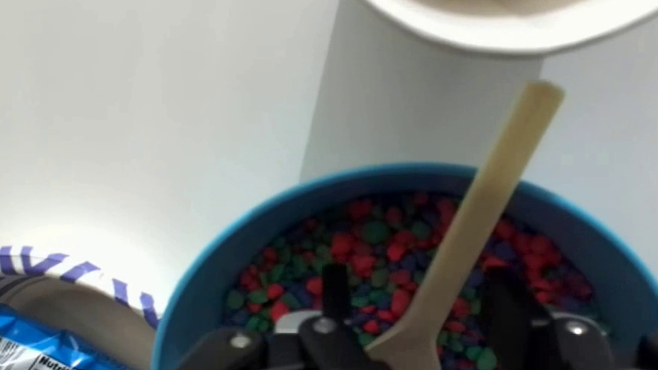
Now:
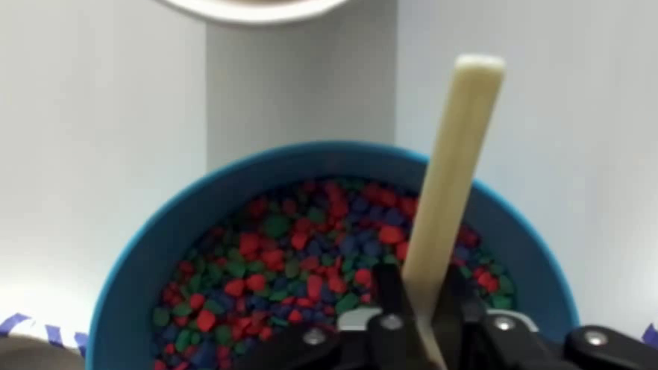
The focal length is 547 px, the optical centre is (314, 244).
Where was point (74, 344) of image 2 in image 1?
[140, 305]
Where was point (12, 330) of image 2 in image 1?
[79, 279]
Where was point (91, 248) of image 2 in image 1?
[168, 206]
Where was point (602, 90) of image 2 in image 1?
out of view
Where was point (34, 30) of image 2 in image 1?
out of view
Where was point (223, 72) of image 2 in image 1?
[348, 51]
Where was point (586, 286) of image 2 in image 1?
out of view
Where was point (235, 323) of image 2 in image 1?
hidden
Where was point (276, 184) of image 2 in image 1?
[387, 190]
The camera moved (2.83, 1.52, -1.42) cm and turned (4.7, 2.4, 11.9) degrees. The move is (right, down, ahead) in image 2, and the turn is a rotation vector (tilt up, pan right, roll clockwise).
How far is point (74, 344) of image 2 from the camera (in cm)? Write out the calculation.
Same point in image 1: (140, 305)
Lens distortion: small
Corrected for the turn = (140, 305) rotated by (-4.7, -2.4, -11.9) degrees = (133, 390)
Disparity in x = 133 - 74 = 59 px
Pixels from centre = 133 - 314 = -181 px
Depth = (focal length * move right - pixels from centre * move ahead) / disparity = (547 * 2.83 - (-181) * (-1.42)) / 59 = (1548.01 - 257.02) / 59 = 1290.99 / 59 = 21.9 cm
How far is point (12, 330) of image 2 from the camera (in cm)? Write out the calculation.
Same point in image 1: (79, 279)
Lens distortion: small
Corrected for the turn = (79, 279) rotated by (-4.7, -2.4, -11.9) degrees = (66, 377)
Disparity in x = 66 - 12 = 54 px
Pixels from centre = 66 - 314 = -248 px
Depth = (focal length * move right - pixels from centre * move ahead) / disparity = (547 * 2.83 - (-248) * (-1.42)) / 54 = (1548.01 - 352.16) / 54 = 1195.85 / 54 = 22.1 cm
